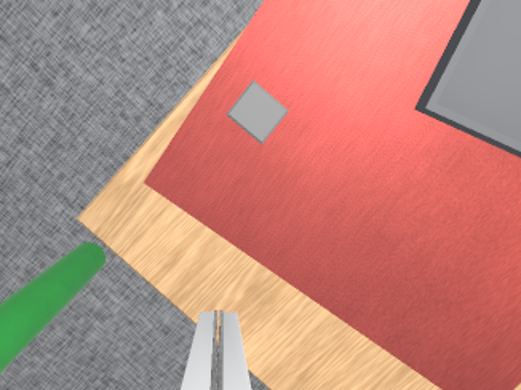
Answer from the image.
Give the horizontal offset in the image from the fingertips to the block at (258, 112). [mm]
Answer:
23 millimeters right
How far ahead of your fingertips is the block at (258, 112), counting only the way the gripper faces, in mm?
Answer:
roughly 184 millimeters
